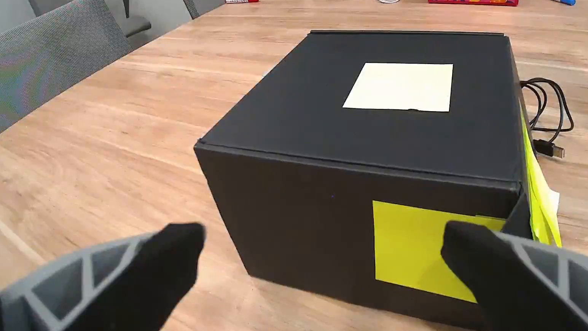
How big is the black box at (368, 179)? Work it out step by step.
Real size ≈ 20.8 cm
Opposite edges: (206, 177), (526, 181)
Size in pixels = sqrt((526 - 206)^2 + (181 - 177)^2) = 320 px
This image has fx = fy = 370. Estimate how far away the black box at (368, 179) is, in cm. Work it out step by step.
Distance = focal length * real size / size in pixels = 370 * 20.8 / 320 = 24.1 cm
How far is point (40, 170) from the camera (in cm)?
53.8
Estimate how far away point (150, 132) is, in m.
0.589
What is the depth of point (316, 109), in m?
0.275
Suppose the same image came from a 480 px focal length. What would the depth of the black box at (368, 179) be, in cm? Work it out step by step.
Distance = focal length * real size / size in pixels = 480 * 20.8 / 320 = 31.2 cm
